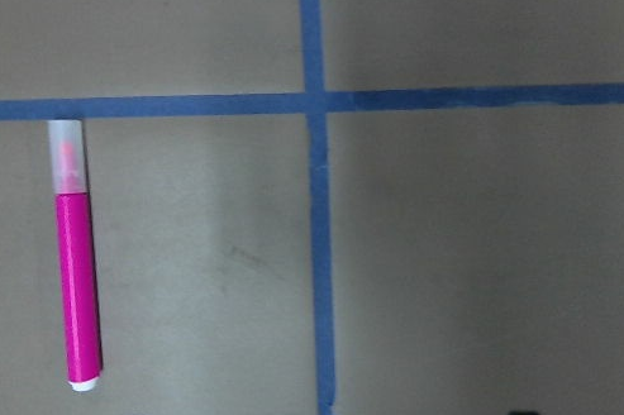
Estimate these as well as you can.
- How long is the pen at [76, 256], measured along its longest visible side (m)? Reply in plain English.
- From one end to the other, the pen at [76, 256] is roughly 0.134 meters.
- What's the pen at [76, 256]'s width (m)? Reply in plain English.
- To fit around the pen at [76, 256], the fingers should spread 0.015 meters.
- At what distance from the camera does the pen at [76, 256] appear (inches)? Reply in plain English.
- The pen at [76, 256] is at a depth of 11.1 inches.
